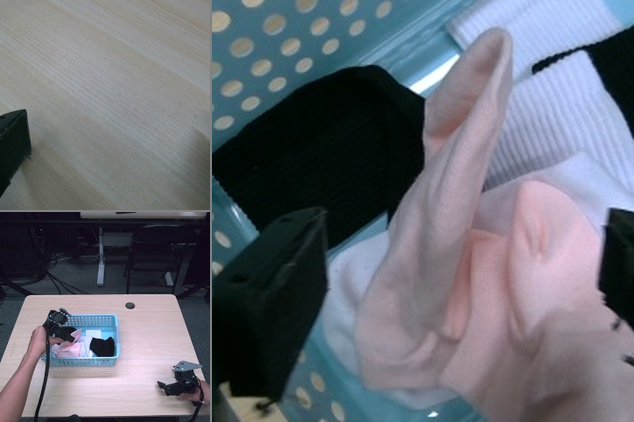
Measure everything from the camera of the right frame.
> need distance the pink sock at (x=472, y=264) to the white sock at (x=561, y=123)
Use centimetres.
Looks like 7.2 centimetres.
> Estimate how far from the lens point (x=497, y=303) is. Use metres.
Maybe 0.149 metres.
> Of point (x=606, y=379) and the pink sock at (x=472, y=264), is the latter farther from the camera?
yes
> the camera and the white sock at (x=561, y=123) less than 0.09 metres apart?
no
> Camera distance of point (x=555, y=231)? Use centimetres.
About 15.7 centimetres from the camera.
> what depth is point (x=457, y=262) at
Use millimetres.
Roughly 140 millimetres from the viewpoint.
